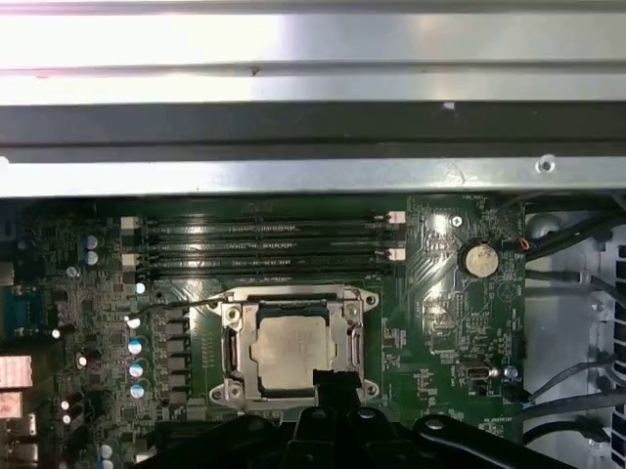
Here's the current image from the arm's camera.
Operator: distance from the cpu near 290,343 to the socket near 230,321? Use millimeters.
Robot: Roughly 38 millimeters in a straight line.
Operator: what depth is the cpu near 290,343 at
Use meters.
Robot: 0.228 meters, roughly.
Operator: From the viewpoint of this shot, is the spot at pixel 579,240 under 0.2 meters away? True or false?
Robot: False
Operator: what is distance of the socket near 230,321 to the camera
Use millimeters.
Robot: Somewhere near 230 millimeters.
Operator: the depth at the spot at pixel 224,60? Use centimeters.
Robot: Close to 25.4 centimeters.
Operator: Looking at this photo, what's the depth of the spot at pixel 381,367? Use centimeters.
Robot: The camera is 23.9 centimeters from the spot at pixel 381,367.
